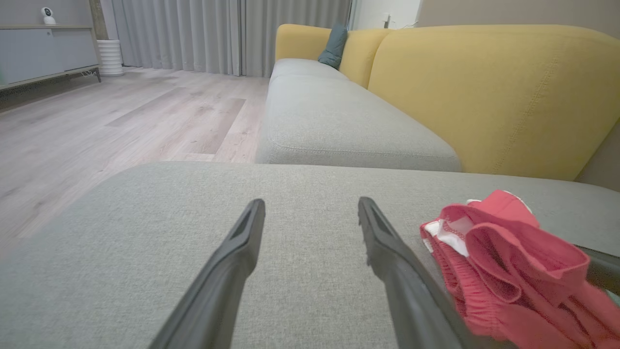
closest to lens, the surface at (476, 117) or the surface at (438, 41): The surface at (476, 117)
viewer distance to the surface at (453, 70): 766mm
farther from camera (the surface at (219, 282) vs the surface at (291, 232)): The surface at (291, 232)
viewer distance to the surface at (369, 24): 2417mm
the surface at (308, 230) depth from viewpoint: 264mm
measured distance the surface at (453, 70) to the surface at (438, 41): 188mm
